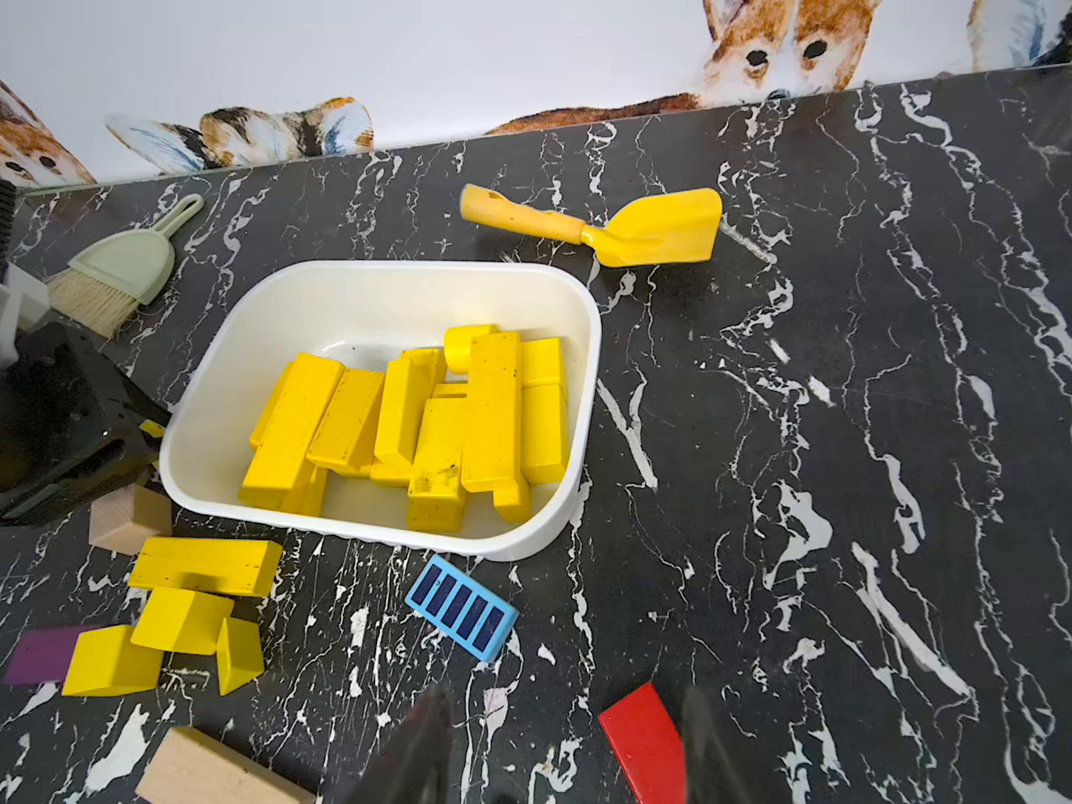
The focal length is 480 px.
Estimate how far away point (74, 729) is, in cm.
28.0
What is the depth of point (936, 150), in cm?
36.4
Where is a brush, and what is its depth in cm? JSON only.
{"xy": [112, 279], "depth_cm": 44.1}
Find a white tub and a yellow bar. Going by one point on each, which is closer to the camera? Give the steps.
White tub: pixel (351, 312), depth ≈ 34.4 cm
Yellow bar: pixel (341, 446), depth ≈ 27.9 cm
Compare the depths: 27.9 < 34.4
Closer: yellow bar
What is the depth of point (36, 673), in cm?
28.3
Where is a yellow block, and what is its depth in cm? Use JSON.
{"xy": [117, 667], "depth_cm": 26.3}
